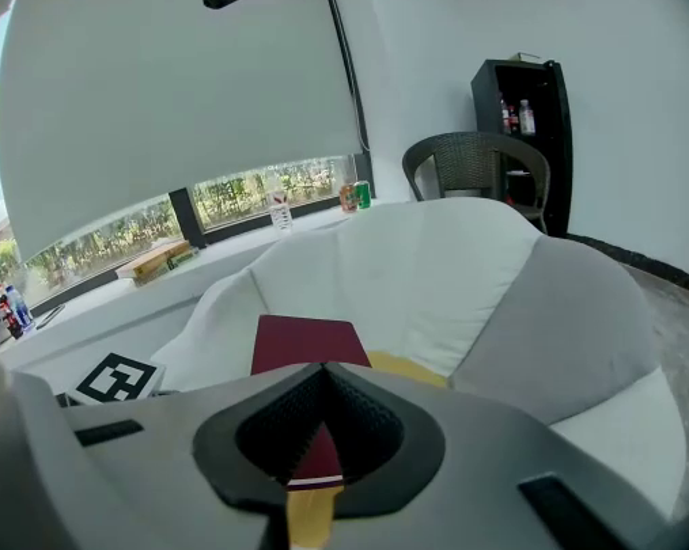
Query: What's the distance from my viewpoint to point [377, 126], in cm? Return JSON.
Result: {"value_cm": 86.6}
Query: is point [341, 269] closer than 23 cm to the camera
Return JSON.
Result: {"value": false}
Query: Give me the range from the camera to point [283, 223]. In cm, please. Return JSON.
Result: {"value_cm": 67.3}
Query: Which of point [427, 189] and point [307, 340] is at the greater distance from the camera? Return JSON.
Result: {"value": "point [427, 189]"}
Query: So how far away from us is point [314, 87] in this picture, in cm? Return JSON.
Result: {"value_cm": 70.6}
